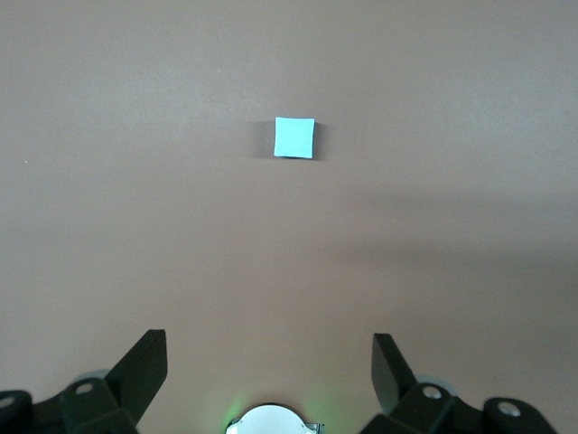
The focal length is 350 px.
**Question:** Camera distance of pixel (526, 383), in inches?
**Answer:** Looks like 26.9 in.

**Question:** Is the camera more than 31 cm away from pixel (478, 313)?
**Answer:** Yep

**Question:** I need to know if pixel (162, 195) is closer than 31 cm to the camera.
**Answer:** Nope

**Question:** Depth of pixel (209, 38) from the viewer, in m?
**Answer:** Somewhere near 0.570 m.

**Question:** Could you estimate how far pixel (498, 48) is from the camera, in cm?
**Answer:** I'd say 55.9 cm.

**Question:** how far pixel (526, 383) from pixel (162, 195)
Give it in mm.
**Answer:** The distance is about 787 mm.

